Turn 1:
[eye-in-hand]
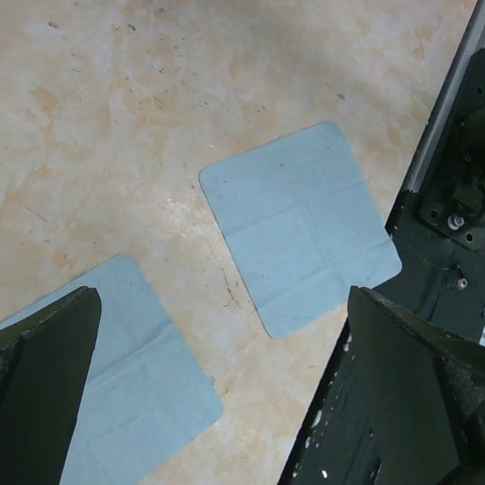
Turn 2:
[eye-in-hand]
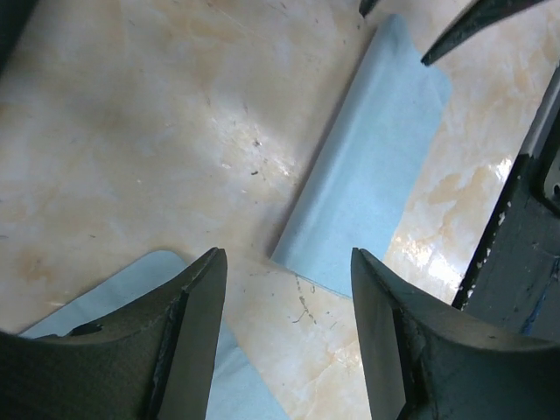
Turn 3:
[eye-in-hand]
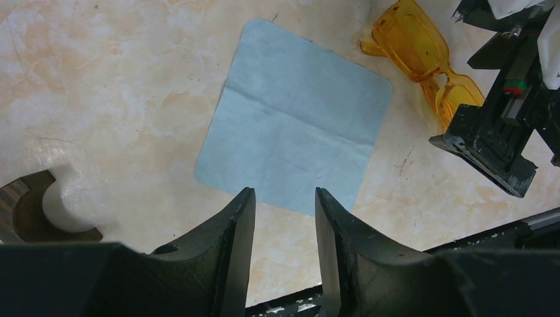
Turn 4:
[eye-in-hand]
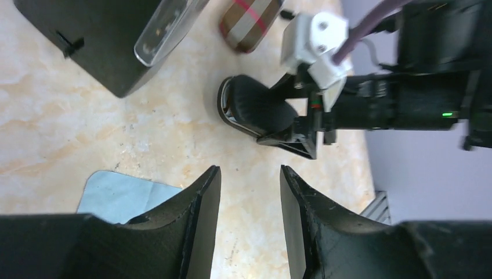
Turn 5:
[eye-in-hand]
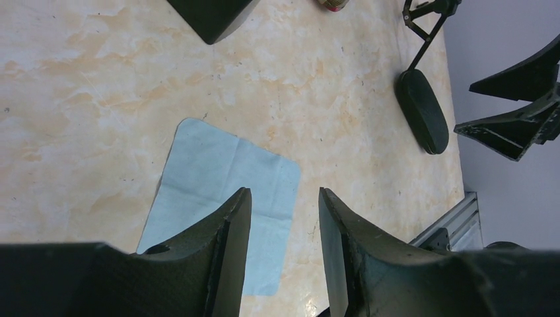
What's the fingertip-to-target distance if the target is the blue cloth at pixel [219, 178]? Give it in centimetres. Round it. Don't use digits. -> eleven centimetres
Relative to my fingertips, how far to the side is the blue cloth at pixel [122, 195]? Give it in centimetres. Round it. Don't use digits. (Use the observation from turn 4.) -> left: twelve centimetres
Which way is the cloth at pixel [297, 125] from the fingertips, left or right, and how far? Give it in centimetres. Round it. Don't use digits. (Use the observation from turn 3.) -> right: one centimetre
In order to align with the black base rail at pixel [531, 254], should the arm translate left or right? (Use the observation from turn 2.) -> right
